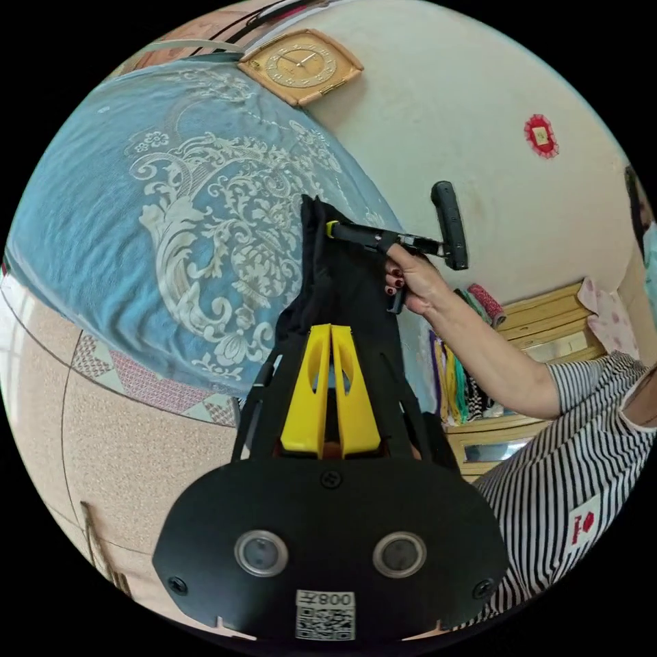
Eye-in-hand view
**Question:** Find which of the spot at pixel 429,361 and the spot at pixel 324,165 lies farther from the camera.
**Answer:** the spot at pixel 429,361

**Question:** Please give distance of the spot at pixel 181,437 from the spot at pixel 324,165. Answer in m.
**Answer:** 0.975 m

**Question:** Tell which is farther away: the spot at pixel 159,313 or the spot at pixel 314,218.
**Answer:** the spot at pixel 314,218

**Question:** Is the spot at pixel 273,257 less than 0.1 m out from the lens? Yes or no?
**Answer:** no

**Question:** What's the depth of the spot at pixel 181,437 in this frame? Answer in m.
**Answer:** 0.461 m

